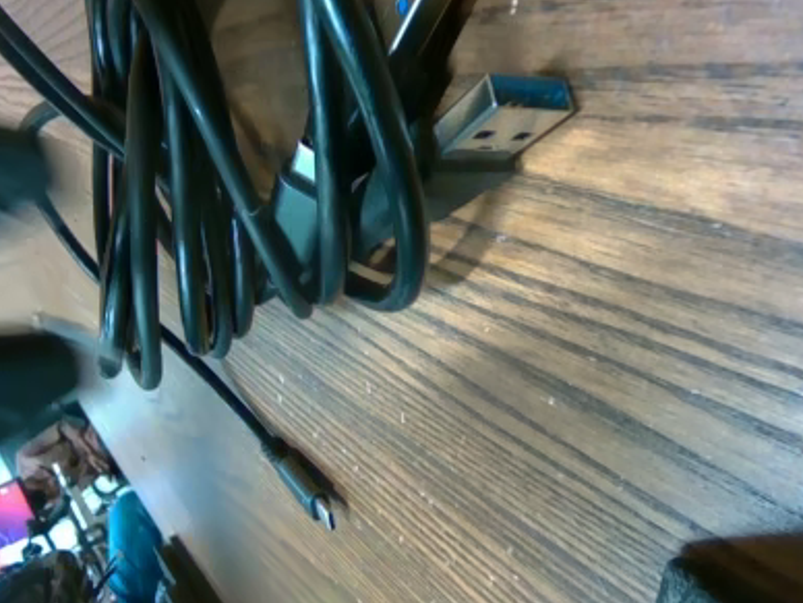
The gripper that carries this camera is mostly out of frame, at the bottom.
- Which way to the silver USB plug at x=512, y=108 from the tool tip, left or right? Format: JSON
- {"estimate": "right"}
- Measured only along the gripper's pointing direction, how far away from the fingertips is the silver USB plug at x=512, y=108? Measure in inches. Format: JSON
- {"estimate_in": 0.4}
